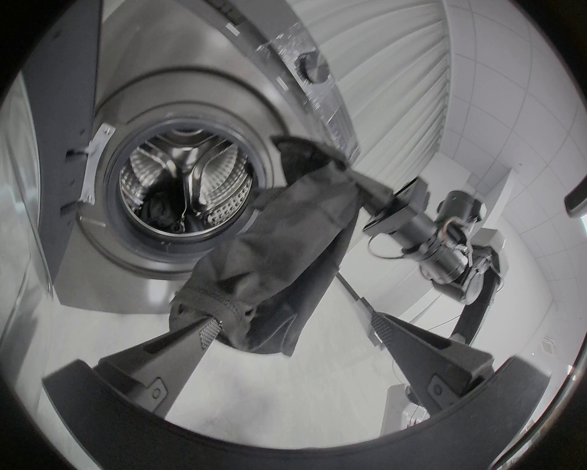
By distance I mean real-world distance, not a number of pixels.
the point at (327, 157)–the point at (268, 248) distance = 119 mm
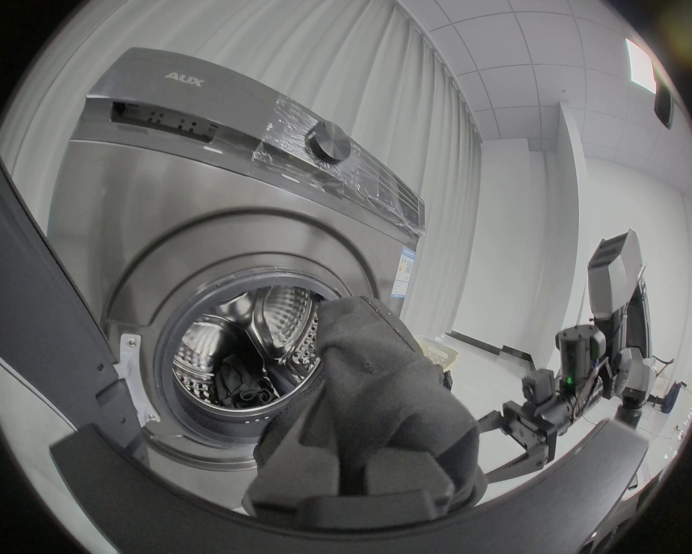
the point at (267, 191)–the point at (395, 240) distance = 253 mm
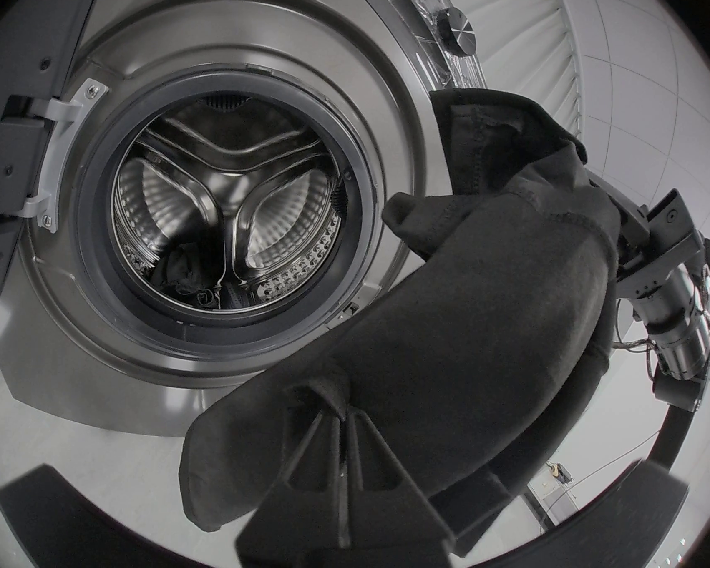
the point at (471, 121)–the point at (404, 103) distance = 115 mm
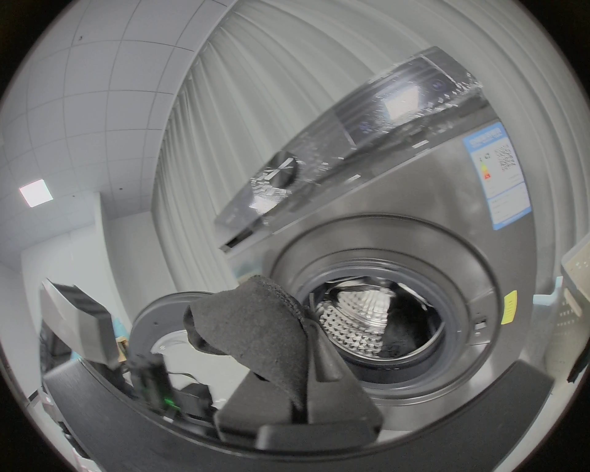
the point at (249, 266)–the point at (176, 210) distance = 2166 mm
